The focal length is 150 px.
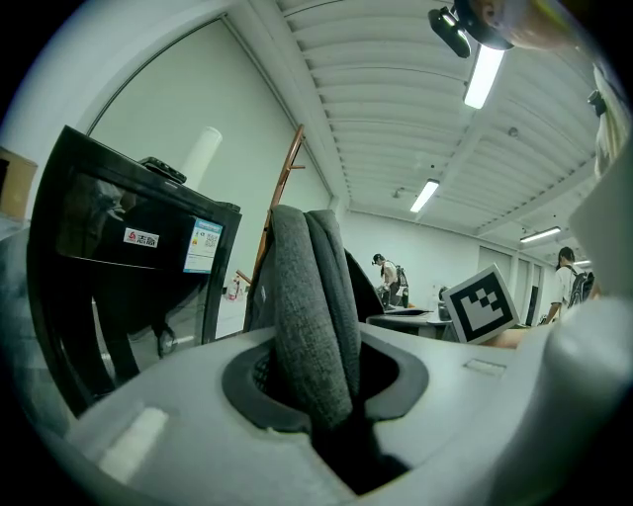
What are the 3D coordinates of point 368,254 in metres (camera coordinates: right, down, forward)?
(1.369, 0.122, 3.890)

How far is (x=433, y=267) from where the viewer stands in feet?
10.799

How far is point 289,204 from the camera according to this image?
6.492ft

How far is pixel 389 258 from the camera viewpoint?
12.166 feet

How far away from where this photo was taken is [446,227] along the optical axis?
321.0cm

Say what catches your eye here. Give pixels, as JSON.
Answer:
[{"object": "thick padded strap", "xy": [309, 327]}]

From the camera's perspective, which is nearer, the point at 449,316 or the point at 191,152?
the point at 449,316

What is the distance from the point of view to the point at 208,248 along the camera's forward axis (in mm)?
275

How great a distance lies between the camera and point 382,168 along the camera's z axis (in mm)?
2429

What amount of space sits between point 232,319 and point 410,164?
3.306 metres

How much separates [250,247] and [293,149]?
3.734ft

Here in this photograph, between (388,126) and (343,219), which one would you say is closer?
(388,126)

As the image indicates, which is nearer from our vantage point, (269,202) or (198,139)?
(198,139)

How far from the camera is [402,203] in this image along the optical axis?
3.317 m

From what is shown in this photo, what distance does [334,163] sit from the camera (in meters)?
2.489

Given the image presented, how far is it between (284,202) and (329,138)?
127.4cm

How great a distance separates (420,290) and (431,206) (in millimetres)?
2098

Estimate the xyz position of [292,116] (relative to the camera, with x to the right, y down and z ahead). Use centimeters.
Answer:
(-31.0, -164.6, 145.1)
